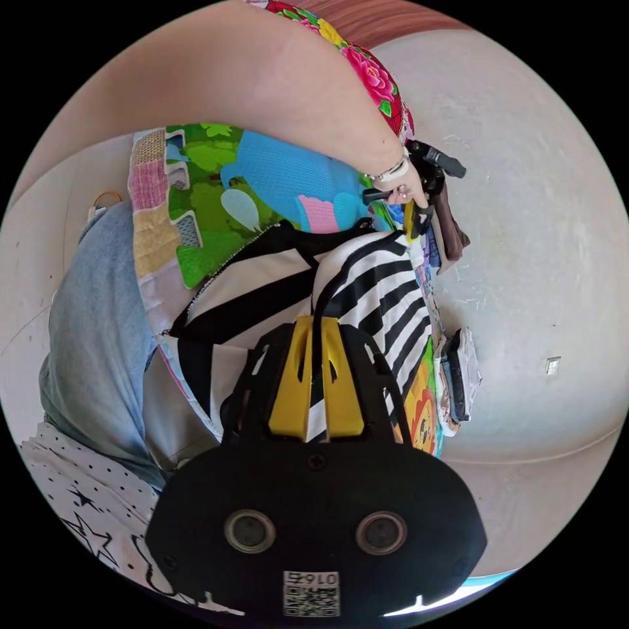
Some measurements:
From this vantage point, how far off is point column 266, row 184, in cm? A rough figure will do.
23 cm
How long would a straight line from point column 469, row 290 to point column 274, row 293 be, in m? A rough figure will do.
1.04 m
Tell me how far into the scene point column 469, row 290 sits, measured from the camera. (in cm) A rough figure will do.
78 cm
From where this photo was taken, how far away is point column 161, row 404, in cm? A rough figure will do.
56 cm
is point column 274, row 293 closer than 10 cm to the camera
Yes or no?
no
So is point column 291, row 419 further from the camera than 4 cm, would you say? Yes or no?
yes
